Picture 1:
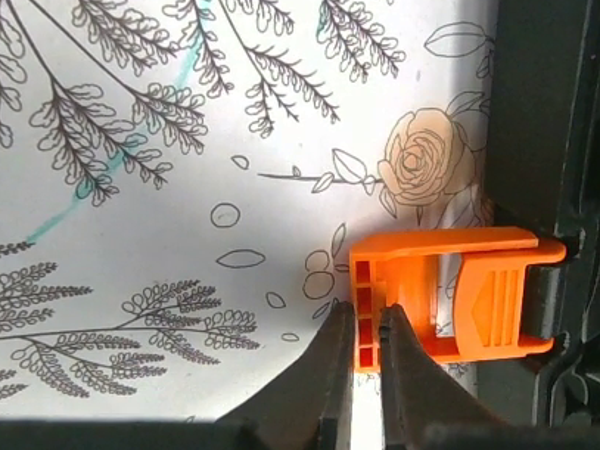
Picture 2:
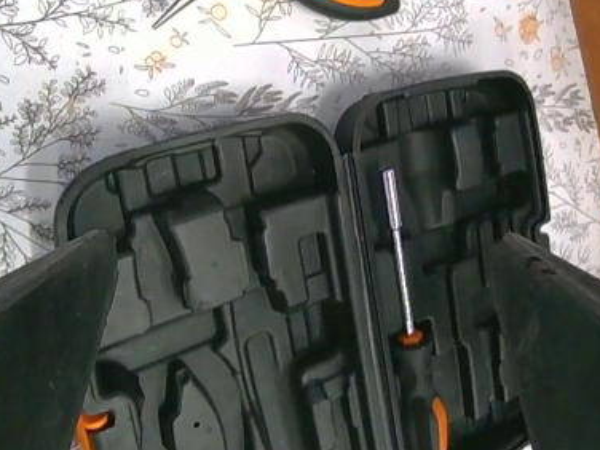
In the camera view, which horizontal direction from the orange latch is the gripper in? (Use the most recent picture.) right
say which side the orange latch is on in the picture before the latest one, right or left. right
